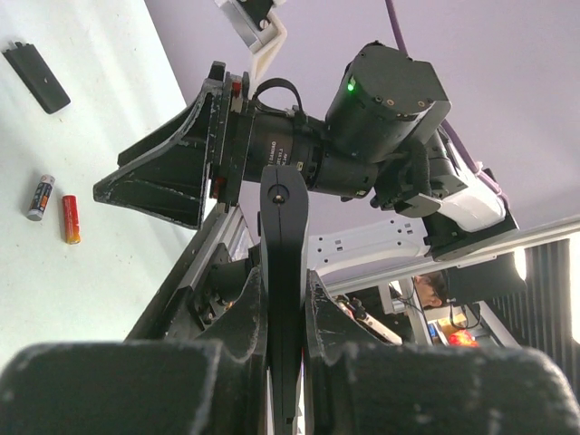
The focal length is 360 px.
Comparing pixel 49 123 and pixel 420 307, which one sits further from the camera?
pixel 420 307

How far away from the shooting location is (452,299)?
100.4 cm

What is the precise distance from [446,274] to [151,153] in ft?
3.11

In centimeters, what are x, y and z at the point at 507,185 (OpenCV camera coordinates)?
(49.7, -8.2, 81.6)

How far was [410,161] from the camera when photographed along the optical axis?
273mm

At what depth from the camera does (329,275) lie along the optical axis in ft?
3.04

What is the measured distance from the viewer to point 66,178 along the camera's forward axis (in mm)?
327

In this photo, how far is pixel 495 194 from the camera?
42.4cm

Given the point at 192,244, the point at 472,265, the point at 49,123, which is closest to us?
the point at 49,123

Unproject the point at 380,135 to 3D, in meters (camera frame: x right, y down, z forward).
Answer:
(0.056, -0.055, 0.229)

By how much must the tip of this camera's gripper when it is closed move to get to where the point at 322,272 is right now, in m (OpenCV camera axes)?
(0.044, 0.059, 0.372)

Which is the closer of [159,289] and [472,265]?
[159,289]

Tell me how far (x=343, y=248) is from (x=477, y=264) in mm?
653

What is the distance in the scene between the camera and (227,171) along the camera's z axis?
0.821 feet

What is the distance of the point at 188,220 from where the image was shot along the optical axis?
259 mm

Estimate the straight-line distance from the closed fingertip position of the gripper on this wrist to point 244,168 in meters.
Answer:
0.12

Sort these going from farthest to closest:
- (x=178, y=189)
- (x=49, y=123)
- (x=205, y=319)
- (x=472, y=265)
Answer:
1. (x=472, y=265)
2. (x=205, y=319)
3. (x=49, y=123)
4. (x=178, y=189)

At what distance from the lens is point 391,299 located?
109.4 cm

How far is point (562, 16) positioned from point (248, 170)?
0.75 meters

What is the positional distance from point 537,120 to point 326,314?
866 millimetres

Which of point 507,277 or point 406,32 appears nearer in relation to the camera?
point 406,32

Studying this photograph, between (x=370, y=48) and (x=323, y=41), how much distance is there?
1.768 ft

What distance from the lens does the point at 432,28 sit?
677mm

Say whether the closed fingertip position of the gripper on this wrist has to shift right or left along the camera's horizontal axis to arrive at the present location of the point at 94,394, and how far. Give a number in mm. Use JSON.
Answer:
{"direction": "left", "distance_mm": 16}

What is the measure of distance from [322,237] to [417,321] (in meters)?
0.66

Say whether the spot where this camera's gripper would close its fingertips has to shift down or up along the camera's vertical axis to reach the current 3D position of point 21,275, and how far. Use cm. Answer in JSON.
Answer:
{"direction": "down", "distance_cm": 2.2}

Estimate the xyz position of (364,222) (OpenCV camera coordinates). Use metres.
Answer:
(0.174, 0.005, 0.863)
